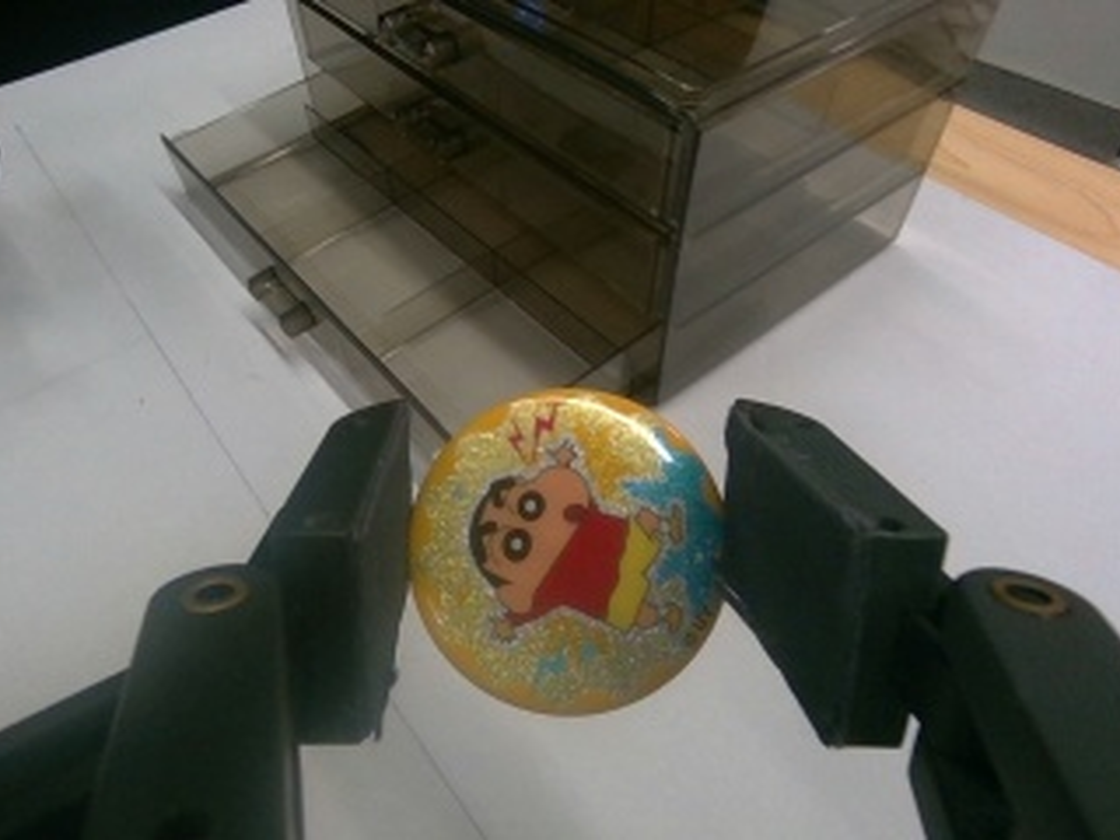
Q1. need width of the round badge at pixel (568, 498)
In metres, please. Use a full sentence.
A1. From the image, the width of the round badge at pixel (568, 498) is estimated at 0.036 m.

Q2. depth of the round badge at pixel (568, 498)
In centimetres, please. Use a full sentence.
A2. From the viewpoint of this photo, the round badge at pixel (568, 498) is 8.5 cm away.

